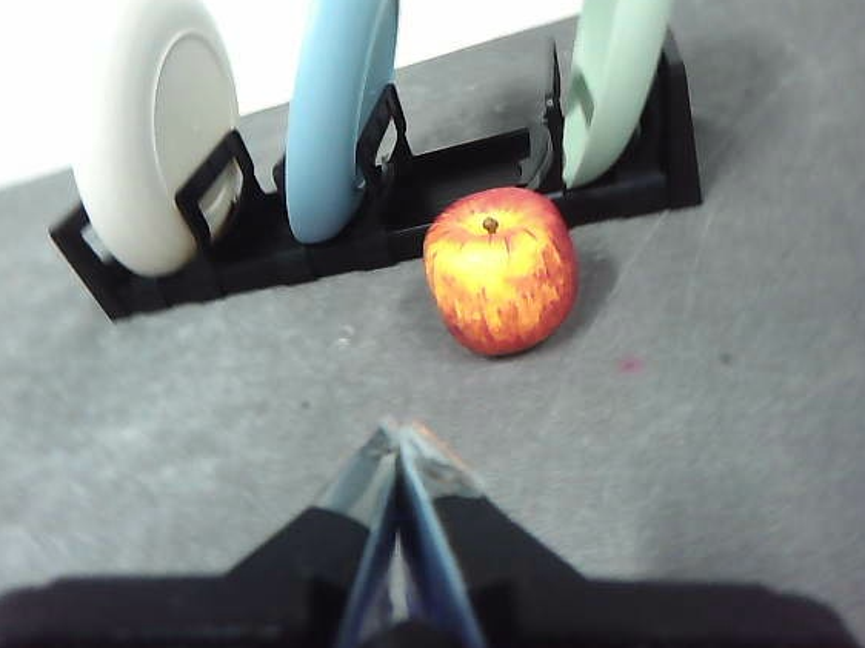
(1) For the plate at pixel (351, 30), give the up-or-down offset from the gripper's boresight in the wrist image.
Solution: Up 76 millimetres.
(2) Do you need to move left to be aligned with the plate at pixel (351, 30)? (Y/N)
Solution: Y.
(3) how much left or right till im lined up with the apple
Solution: Right 42 millimetres.
